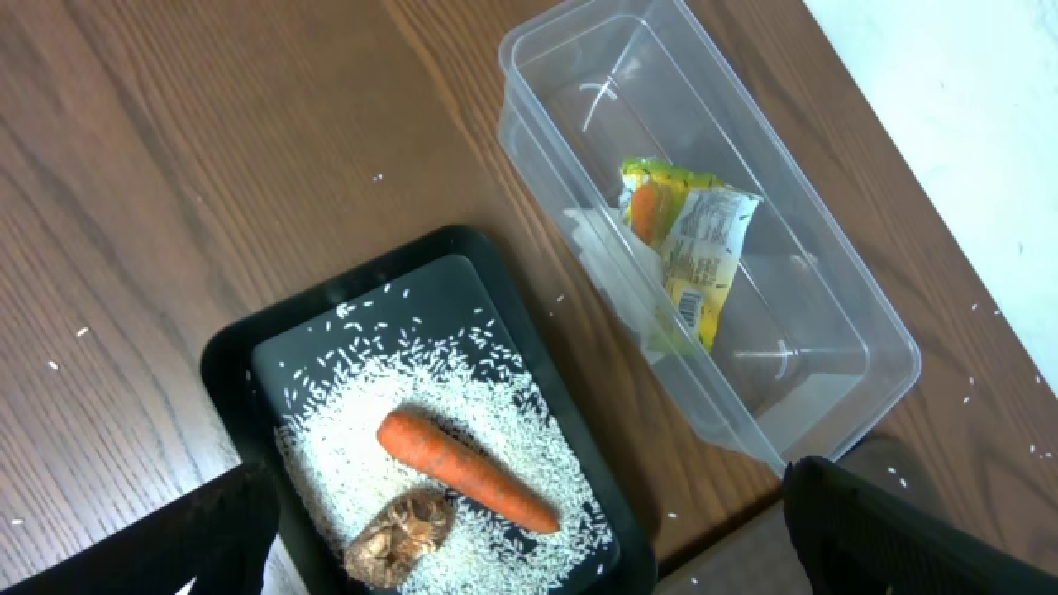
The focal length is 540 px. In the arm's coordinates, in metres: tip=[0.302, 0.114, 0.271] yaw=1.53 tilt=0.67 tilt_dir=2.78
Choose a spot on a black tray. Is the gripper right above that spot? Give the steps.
Black tray: pixel (248, 412)
Spot straight below the gripper: (428, 416)
Gap right in the image ~ -0.111 m
Gap up in the image ~ 0.001 m
Image right, in the arm's axes = (cos(yaw), sin(yaw)) = (cos(1.53), sin(1.53)) = (0.041, 0.999)
Image up, in the arm's axes = (-sin(yaw), cos(yaw)) = (-0.999, 0.041)
Move = gap right * image right + gap up * image up = -0.111 * (0.041, 0.999) + 0.001 * (-0.999, 0.041) = (-0.006, -0.111) m
New position = tip + move = (0.302, 0.114) + (-0.006, -0.111) = (0.296, 0.003) m
Distance to move = sqrt((-0.006)**2 + (-0.111)**2) = 0.111 m
Lined up (within 0.02 m)? 0.111 >= 0.02, so no
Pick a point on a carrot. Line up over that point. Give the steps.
Carrot: pixel (414, 440)
Spot straight below the gripper: (428, 416)
Gap right in the image ~ -0.009 m
Gap up in the image ~ -0.013 m
Image right, in the arm's axes = (cos(yaw), sin(yaw)) = (cos(1.53), sin(1.53)) = (0.041, 0.999)
Image up, in the arm's axes = (-sin(yaw), cos(yaw)) = (-0.999, 0.041)
Move = gap right * image right + gap up * image up = -0.009 * (0.041, 0.999) + (-0.013) * (-0.999, 0.041) = (0.013, -0.010) m
New position = tip + move = (0.302, 0.114) + (0.013, -0.010) = (0.315, 0.104) m
Distance to move = sqrt(0.013**2 + (-0.010)**2) = 0.016 m
Already lined up (within 0.02 m)? 0.016 < 0.02, so yes
